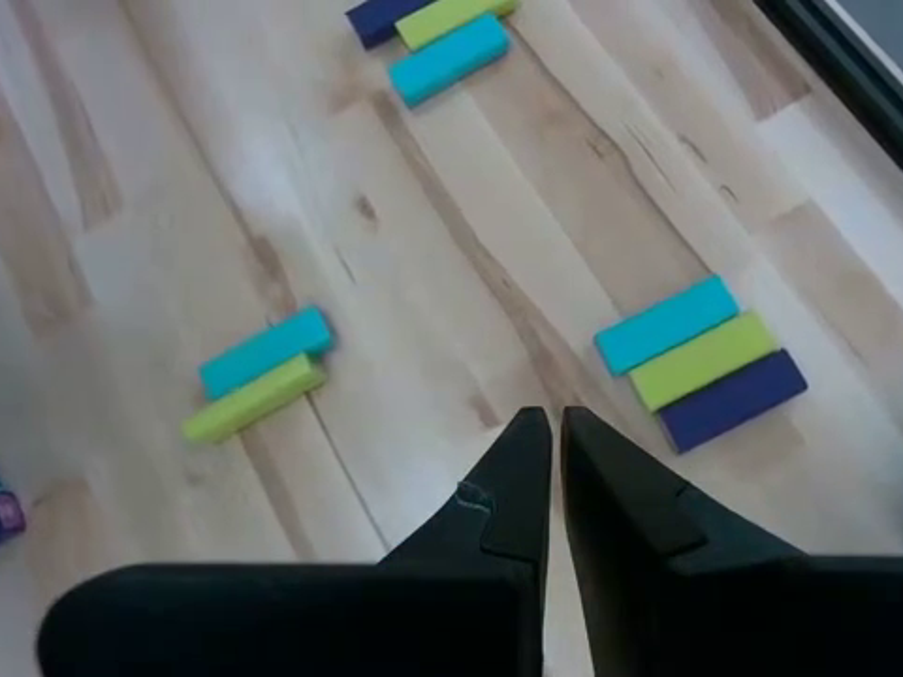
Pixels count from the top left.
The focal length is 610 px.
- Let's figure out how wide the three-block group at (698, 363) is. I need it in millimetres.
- Maybe 77 mm.
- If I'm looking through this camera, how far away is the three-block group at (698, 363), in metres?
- About 0.32 m.
